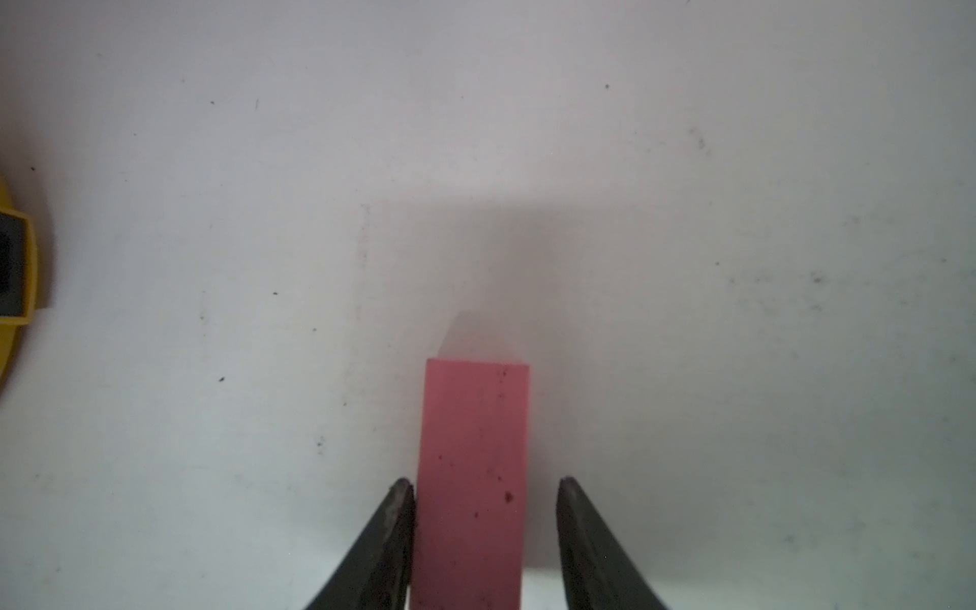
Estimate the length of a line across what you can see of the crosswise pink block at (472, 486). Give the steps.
True size ≈ 2.7 cm
Endpoints: (417, 483), (525, 490)
Apparent size = √((525 − 417)² + (490 − 483)²) = 108 px
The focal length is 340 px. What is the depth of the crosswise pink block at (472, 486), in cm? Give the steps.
Distance from the camera = focal length × true size / apparent size = 340 × 2.7 / 108 = 8.5 cm
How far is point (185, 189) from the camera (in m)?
0.114
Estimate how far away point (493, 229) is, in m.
0.108
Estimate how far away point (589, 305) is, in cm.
10.5
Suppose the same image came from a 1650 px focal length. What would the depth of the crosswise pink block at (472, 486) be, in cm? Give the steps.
Distance from the camera = focal length × true size / apparent size = 1650 × 2.7 / 108 = 41.2 cm
